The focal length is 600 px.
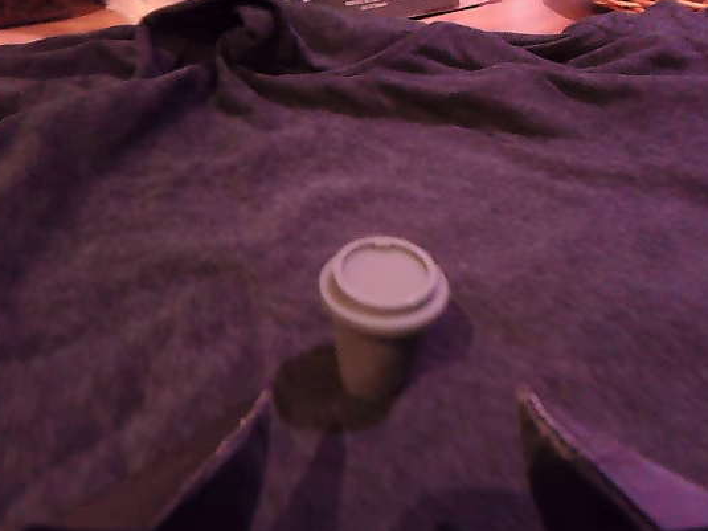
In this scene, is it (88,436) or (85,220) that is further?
(85,220)

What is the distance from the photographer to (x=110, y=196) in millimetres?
253

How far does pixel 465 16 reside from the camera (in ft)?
1.697

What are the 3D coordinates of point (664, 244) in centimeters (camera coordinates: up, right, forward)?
(0.9, 13.2, 25.2)

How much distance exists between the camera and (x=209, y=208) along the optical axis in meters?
0.251

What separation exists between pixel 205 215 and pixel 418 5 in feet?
1.093

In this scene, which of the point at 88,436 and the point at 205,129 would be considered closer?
the point at 88,436

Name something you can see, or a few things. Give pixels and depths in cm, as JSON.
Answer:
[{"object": "wrinkled tabletop", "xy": [629, 219], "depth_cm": 26.6}]

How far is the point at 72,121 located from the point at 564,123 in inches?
9.55

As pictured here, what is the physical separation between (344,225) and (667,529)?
18.7cm

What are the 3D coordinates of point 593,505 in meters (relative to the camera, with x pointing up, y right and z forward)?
(-0.036, 0.036, 0.089)

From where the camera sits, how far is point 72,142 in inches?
10.17

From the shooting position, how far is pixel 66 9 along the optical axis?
17.51 inches

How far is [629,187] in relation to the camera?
0.941 ft

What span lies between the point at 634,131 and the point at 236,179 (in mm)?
210

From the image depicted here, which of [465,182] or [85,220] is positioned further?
[465,182]

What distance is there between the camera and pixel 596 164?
0.295m

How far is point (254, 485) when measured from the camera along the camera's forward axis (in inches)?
4.53
